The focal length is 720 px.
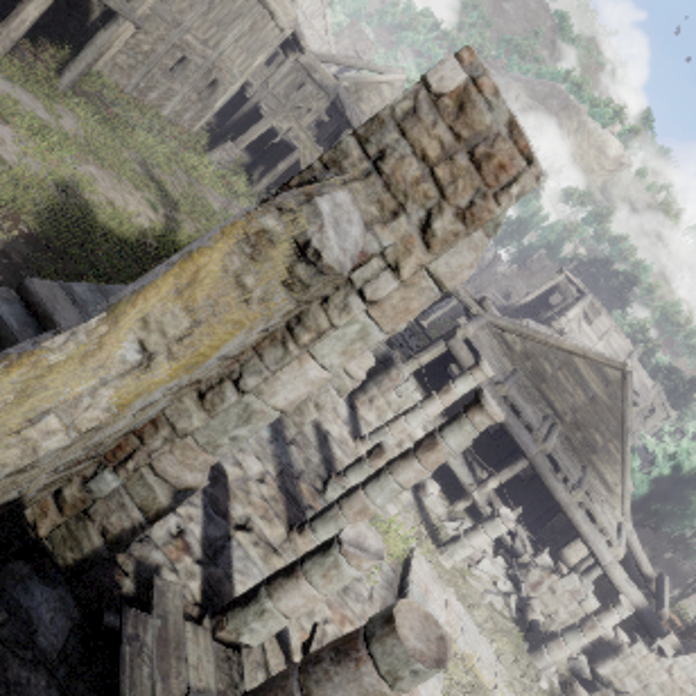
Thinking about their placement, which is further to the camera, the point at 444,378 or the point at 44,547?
the point at 444,378

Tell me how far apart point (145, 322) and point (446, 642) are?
10.3 ft

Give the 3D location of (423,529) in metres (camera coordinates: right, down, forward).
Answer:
(2.06, 4.83, 19.09)

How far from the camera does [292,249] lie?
554cm

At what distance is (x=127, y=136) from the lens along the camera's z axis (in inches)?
785

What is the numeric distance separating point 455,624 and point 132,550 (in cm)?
930

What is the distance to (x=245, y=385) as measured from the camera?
262 inches

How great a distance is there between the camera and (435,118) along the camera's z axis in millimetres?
6089

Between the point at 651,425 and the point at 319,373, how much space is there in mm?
43346

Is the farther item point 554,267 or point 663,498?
point 554,267

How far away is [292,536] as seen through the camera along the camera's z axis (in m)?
11.8

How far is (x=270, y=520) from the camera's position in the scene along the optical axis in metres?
11.7

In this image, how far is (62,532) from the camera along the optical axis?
733 cm

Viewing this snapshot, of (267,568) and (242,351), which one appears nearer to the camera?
(242,351)

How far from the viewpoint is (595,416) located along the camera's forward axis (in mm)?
24518

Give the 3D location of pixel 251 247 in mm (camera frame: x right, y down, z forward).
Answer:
(-708, -759, 5527)

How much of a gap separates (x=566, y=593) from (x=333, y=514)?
1183 centimetres

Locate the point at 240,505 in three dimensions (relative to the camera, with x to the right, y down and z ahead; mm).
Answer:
(-1608, 2413, 11222)

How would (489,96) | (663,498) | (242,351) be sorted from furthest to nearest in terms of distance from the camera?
(663,498), (242,351), (489,96)

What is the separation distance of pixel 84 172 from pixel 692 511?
29.6 m

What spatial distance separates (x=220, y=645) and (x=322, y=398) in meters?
8.04

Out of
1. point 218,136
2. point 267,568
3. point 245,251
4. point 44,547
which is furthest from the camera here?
point 218,136

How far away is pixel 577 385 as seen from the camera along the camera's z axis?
2464 cm
